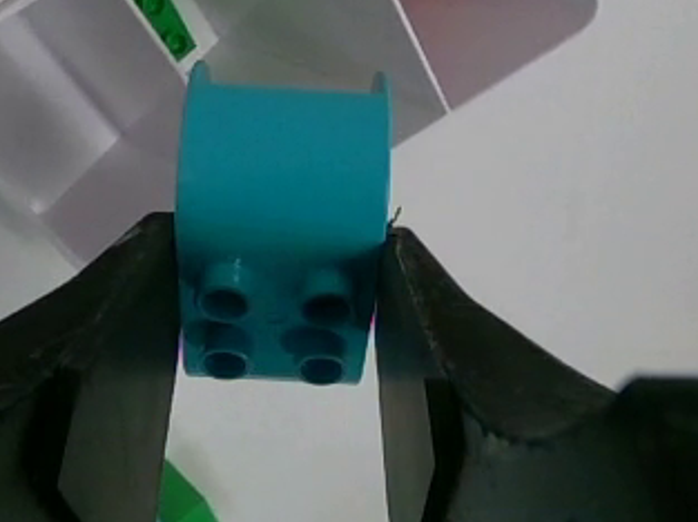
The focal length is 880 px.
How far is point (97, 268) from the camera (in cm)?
11.5
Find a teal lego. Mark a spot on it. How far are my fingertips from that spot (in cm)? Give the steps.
Where the fingertips would meet: pixel (276, 240), depth: about 14.9 cm
Teal lego: pixel (284, 168), depth: about 13.2 cm
Forward = object depth - fingertip depth = 13.2 - 14.9 = -1.7 cm
Right of the fingertips: about 0.2 cm
Down from the fingertips: about -1.3 cm
Straight-line distance = sqrt(forward^2 + right^2 + down^2) = sqrt((-1.7)^2 + 0.2^2 + (-1.3)^2) = 2.1 cm
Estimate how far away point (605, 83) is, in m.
0.501
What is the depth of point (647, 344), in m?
0.614
